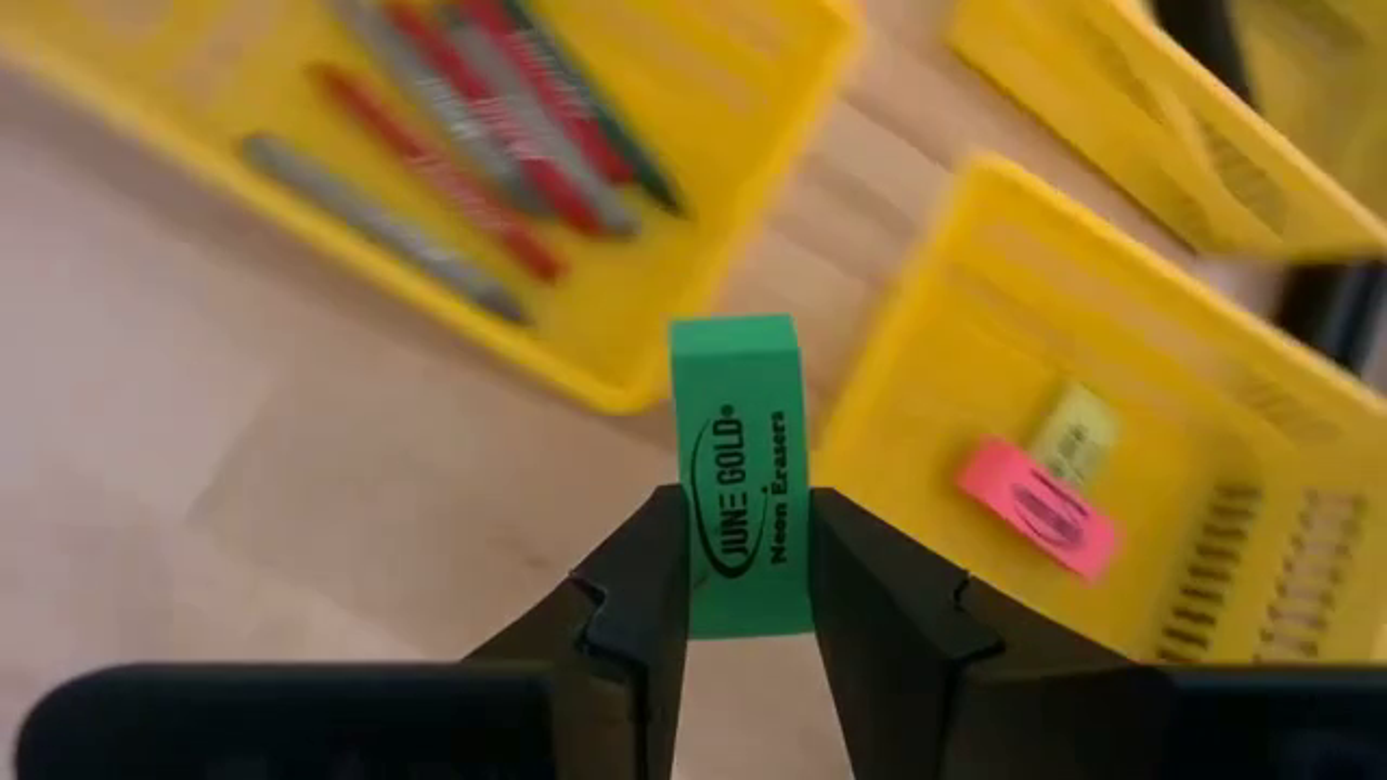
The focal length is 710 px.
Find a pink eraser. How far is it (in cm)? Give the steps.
Position in the image: (1004, 479)
Edge pixels: (973, 455), (1110, 558)
Size in pixels = √((1110 - 973)² + (558 - 455)²) = 171 px
True size ≈ 5.2 cm
Distance = focal length · true size / size in pixels = 710 · 5.2 / 171 = 21.6 cm
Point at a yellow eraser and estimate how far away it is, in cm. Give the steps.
Position in the image: (1076, 440)
Edge pixels: (1051, 476), (1100, 401)
Size in pixels = √((1100 - 1051)² + (476 - 401)²) = 90 px
True size ≈ 2.9 cm
Distance = focal length · true size / size in pixels = 710 · 2.9 / 90 = 22.9 cm
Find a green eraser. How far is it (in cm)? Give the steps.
Position in the image: (733, 354)
Edge pixels: (733, 320), (754, 635)
Size in pixels = √((754 - 733)² + (635 - 320)²) = 316 px
True size ≈ 4.6 cm
Distance = focal length · true size / size in pixels = 710 · 4.6 / 316 = 10.3 cm
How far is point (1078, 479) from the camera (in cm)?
21.9
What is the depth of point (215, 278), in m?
0.191
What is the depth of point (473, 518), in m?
0.194
